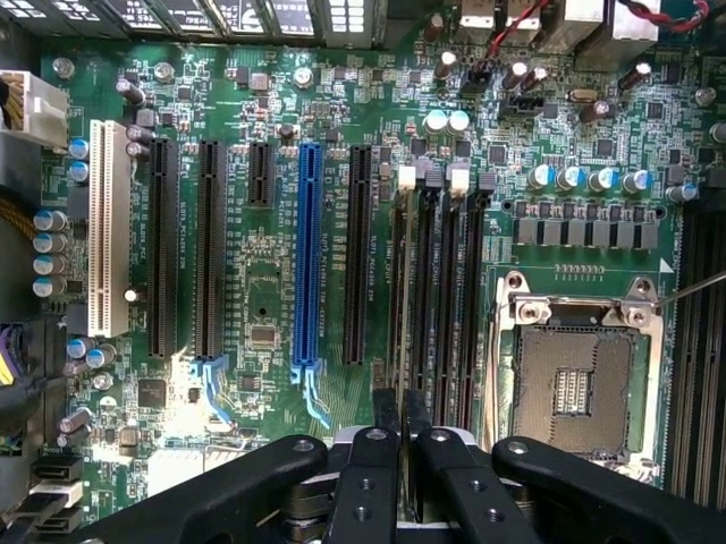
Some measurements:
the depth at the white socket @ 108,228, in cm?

About 17.3 cm

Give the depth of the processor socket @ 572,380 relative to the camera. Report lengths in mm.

About 191 mm

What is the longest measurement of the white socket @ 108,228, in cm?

About 8.4 cm

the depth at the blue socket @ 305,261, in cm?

About 18.2 cm

